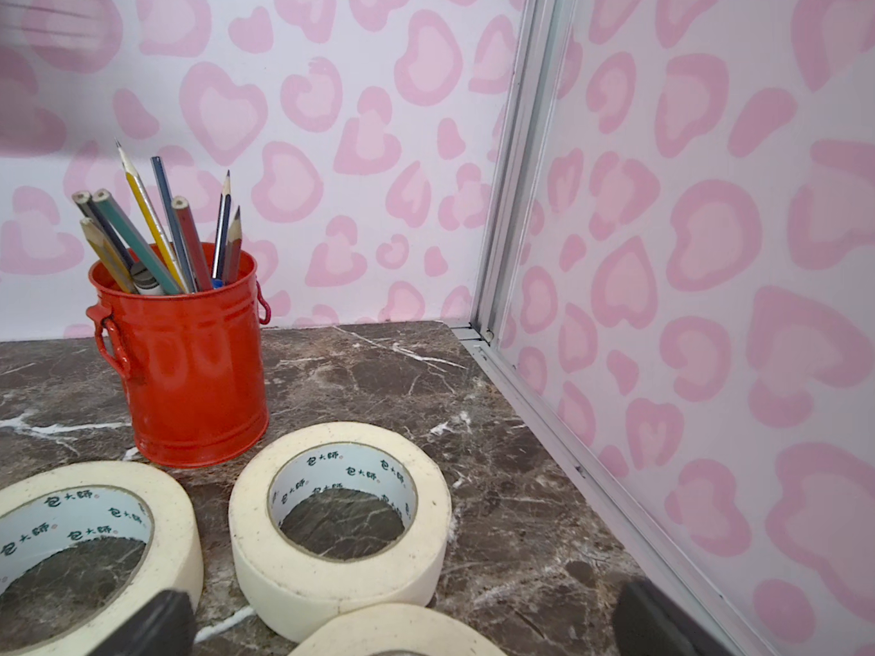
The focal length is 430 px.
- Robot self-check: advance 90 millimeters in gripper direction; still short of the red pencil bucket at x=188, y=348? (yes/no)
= Yes
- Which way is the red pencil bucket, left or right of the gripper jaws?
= left
